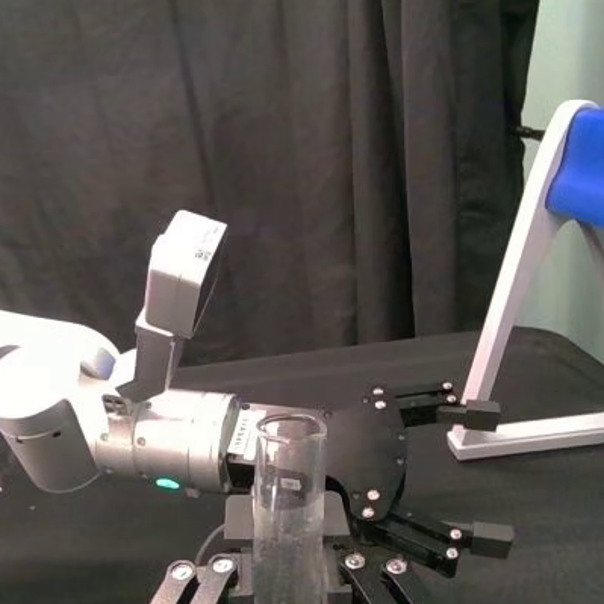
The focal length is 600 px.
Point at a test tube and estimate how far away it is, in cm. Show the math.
Position in the image: (277, 459)
Edges: (255, 523), (321, 523)
Size in pixels = 321 - 255 = 66 px
Real size ~ 1.6 cm
Depth = focal length * real size / size in pixels = 600 * 1.6 / 66 = 14.5 cm
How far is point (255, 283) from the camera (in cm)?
120.8
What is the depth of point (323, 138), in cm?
102.5
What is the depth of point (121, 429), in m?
0.337
